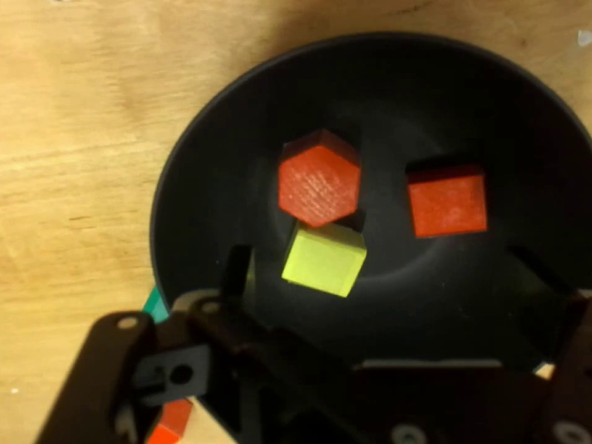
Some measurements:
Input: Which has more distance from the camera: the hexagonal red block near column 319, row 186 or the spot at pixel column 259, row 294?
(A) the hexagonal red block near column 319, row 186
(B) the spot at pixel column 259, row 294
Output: B
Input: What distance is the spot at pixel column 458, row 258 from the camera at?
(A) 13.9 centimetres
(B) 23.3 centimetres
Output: B
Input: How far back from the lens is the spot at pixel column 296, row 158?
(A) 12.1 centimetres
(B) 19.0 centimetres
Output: B
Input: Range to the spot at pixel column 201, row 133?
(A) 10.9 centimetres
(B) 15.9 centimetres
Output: B
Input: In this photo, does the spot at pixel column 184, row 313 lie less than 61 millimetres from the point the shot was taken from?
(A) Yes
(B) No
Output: B
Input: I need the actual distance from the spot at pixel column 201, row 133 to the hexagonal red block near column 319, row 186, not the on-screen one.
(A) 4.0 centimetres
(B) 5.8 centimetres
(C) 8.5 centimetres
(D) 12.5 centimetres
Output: B
